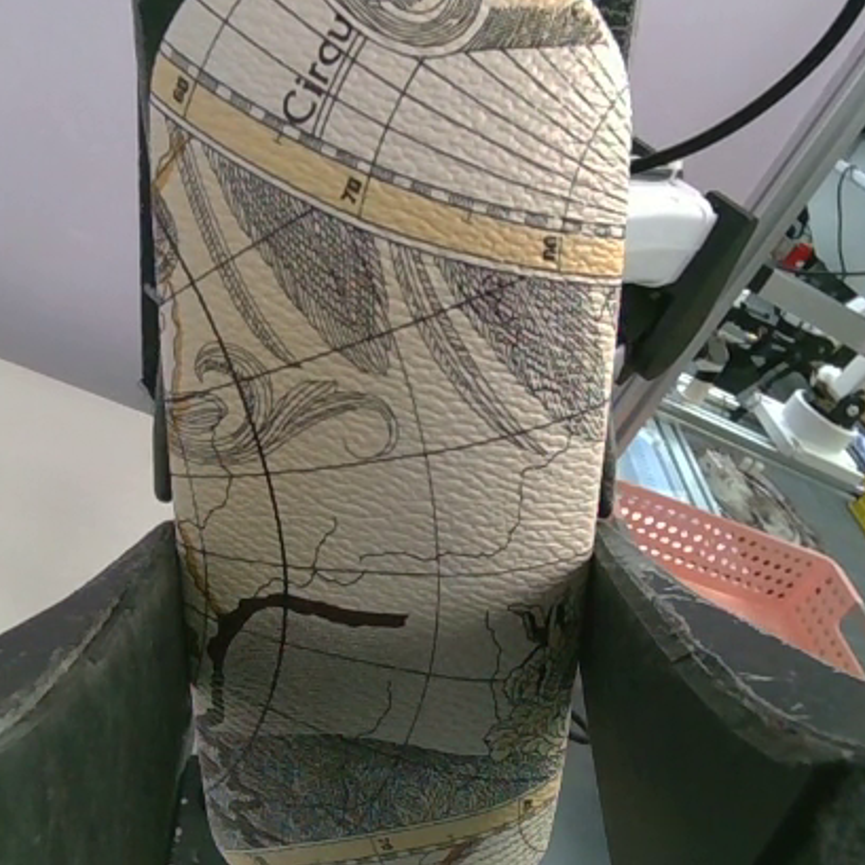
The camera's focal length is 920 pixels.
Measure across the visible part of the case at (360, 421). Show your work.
Physical span ≈ 5.9 cm
Edges: (168, 421), (605, 421)
Span in pixels = 605 - 168 = 437 px
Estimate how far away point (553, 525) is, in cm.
12.3
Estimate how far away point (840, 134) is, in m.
0.71
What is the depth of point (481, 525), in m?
0.12
